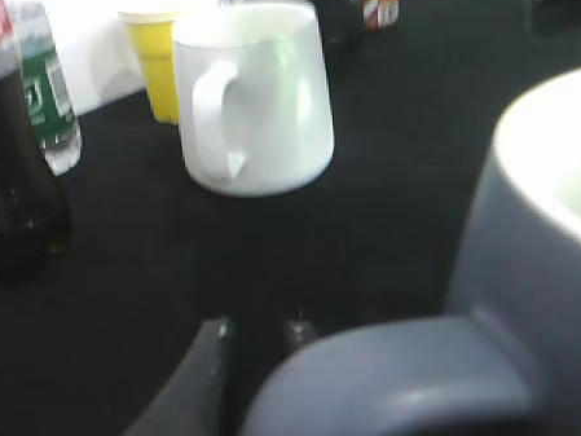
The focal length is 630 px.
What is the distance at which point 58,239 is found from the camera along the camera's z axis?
29.8 cm

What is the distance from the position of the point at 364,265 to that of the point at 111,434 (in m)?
0.123

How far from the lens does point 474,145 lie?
0.359 metres

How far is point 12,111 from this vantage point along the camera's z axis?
0.265 m

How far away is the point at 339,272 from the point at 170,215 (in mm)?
101

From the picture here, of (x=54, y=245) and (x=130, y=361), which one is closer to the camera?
(x=130, y=361)

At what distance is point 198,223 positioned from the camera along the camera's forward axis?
0.316 metres

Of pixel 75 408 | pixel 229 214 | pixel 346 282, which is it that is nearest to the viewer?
pixel 75 408

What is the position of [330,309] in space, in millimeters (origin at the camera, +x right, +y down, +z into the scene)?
(16, 36, 254)

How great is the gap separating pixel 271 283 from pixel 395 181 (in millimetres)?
100

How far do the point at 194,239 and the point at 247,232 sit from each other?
0.026 metres

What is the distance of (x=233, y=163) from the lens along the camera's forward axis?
313 millimetres

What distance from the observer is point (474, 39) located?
510 mm

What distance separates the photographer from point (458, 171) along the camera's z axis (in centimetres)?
33.6

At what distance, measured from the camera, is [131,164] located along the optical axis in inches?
15.02

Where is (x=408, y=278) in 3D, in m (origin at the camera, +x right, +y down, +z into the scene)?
(0.048, 0.025, 0.266)

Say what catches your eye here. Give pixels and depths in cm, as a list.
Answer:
- yellow cup (153, 56): 41.5 cm
- white mug (262, 96): 31.2 cm
